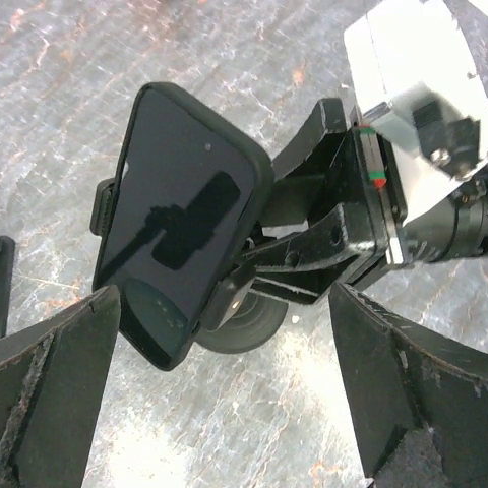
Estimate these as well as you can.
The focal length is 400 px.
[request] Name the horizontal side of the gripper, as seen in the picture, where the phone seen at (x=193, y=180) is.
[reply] Left.
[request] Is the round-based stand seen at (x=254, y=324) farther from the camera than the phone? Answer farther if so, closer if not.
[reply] Farther.
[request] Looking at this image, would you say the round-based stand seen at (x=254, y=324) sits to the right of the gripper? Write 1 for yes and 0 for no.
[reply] 1
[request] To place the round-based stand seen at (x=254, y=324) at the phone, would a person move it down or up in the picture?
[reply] Up.
